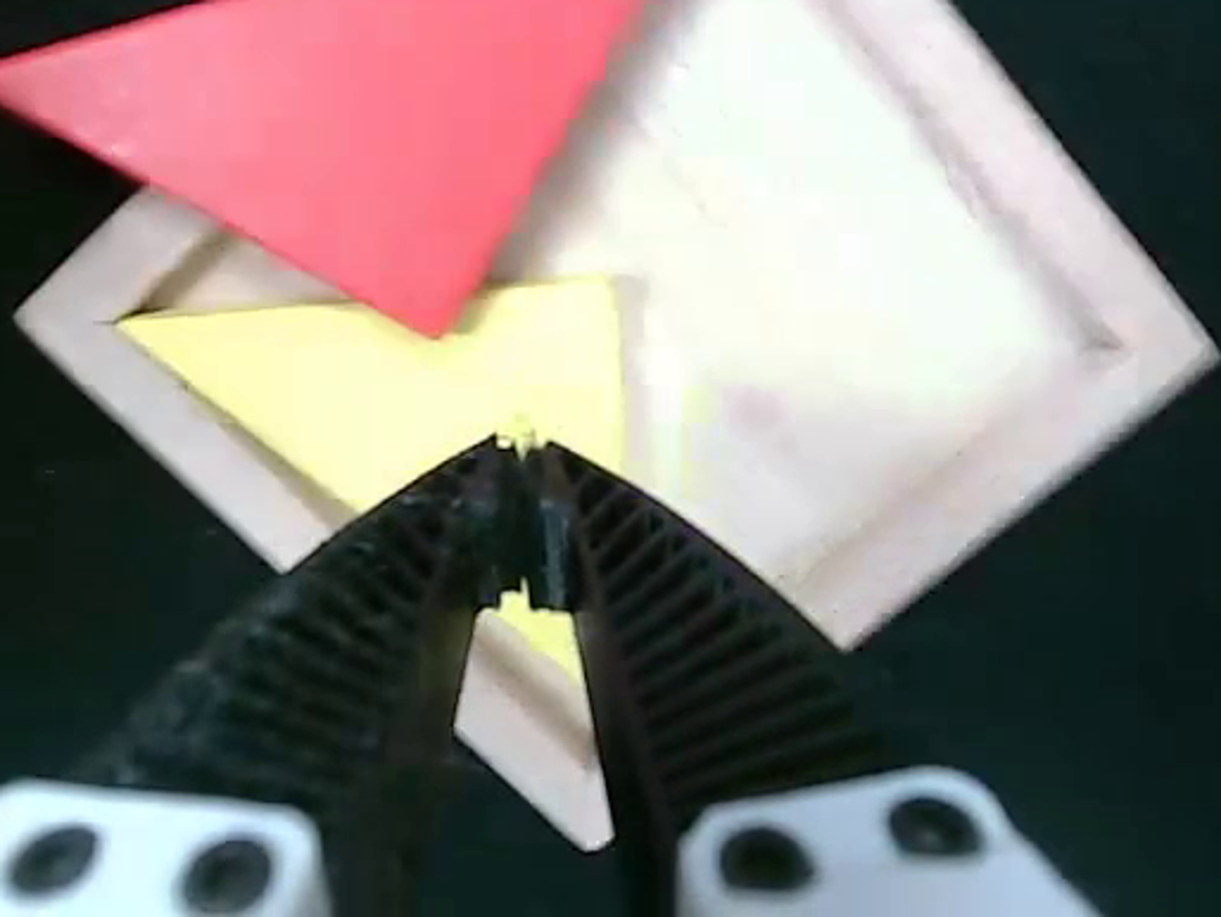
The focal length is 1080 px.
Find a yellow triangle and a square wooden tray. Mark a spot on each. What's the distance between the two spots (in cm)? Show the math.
Yellow triangle: pixel (359, 400), depth ~ 15.6 cm
Square wooden tray: pixel (899, 321), depth ~ 16.4 cm
Offset in the image plane ~ 8.1 cm
Depth offset = 16.4 - 15.6 = 0.8 cm
Straight-line distance = sqrt(offset in the image plane**2 + depth offset**2) = sqrt(8.1**2 + 0.8**2) = 8.1 cm
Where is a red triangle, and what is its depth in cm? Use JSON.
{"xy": [364, 110], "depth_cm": 13.6}
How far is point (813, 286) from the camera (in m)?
0.162
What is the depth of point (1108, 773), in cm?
18.4
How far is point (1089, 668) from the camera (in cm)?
18.0
